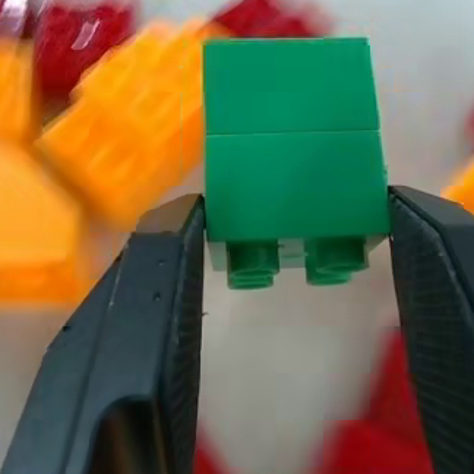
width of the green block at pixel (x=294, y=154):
3.1 cm
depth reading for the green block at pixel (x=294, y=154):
9.9 cm
